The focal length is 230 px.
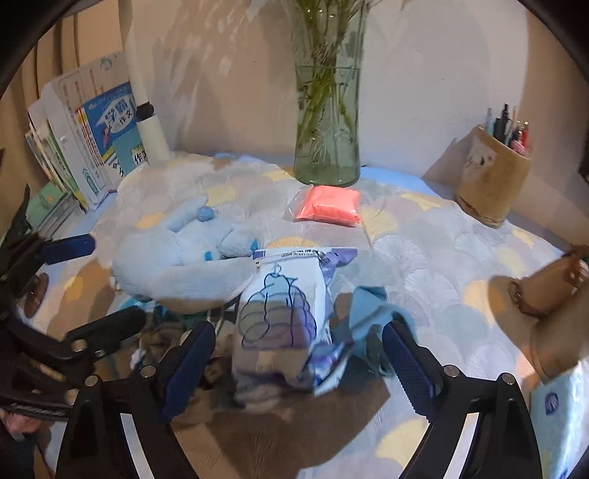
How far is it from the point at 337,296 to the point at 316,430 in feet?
0.33

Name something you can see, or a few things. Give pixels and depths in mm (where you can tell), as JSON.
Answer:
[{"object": "crumpled blue cloth", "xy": [372, 309], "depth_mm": 133}, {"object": "pen holder", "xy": [489, 181]}, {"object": "white lamp post", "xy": [145, 110], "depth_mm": 265}, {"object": "small brown bag", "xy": [548, 283]}, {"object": "pale blue plush toy", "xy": [176, 265], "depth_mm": 133}, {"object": "wrapped coral-pink block", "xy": [327, 207], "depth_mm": 213}]

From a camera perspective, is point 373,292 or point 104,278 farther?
point 104,278

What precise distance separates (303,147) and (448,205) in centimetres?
20.7

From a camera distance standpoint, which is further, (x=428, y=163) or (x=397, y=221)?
(x=428, y=163)

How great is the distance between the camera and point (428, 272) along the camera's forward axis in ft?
0.60

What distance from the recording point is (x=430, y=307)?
161mm

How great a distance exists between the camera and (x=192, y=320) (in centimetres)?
13.2

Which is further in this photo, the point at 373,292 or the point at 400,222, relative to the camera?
the point at 400,222

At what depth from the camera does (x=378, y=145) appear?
0.29 metres

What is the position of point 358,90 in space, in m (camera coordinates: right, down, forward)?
(0.072, -0.199, 0.203)

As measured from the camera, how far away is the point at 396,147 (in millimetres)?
286

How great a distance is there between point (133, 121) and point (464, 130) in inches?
23.13

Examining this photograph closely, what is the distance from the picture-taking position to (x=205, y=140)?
366 millimetres

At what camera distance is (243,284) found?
0.431 ft

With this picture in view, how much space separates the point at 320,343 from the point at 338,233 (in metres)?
0.14

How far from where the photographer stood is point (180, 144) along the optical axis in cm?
38.4

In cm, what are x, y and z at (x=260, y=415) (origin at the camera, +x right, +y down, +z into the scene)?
(-2.4, 9.9, 11.9)
